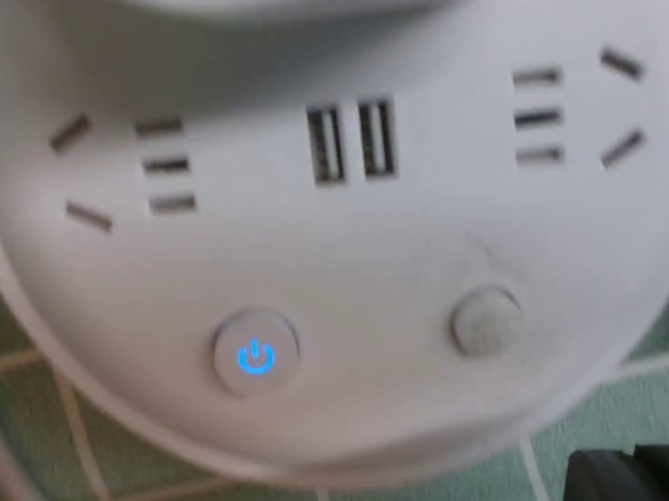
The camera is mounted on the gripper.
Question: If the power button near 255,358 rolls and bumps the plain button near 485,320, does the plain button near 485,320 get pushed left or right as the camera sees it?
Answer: right

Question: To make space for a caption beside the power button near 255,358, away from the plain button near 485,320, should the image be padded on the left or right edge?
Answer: left

